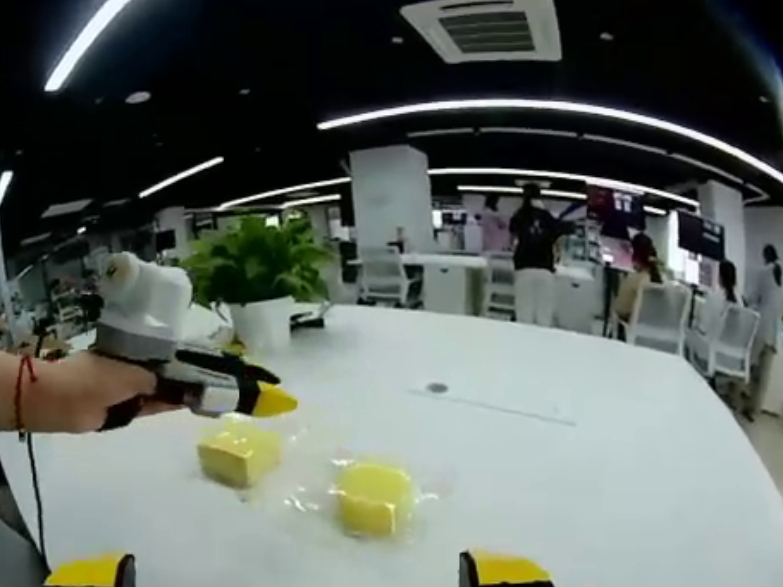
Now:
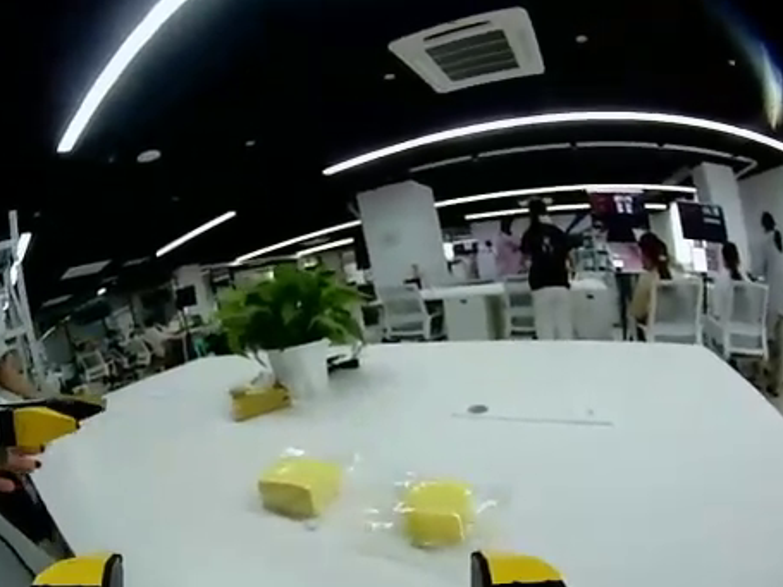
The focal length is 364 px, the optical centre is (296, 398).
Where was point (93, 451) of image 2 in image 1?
hidden
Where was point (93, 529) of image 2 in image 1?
[42, 491]
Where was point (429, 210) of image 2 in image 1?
[422, 176]
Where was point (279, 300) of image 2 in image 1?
[245, 254]
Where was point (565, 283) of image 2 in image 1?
[550, 267]
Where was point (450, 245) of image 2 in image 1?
[438, 213]
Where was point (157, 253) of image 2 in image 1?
[140, 195]
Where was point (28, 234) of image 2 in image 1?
[9, 173]
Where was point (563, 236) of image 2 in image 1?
[554, 222]
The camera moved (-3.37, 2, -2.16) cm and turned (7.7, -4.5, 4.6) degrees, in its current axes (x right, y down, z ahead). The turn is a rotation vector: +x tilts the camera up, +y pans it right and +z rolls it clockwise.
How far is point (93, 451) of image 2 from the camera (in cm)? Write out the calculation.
In image 1: hidden, so can't triangulate
Depth ≈ 82.7 cm
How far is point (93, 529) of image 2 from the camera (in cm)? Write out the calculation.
In image 1: (42, 491)
Lens distortion: too large to triangulate
Depth ≈ 46.8 cm
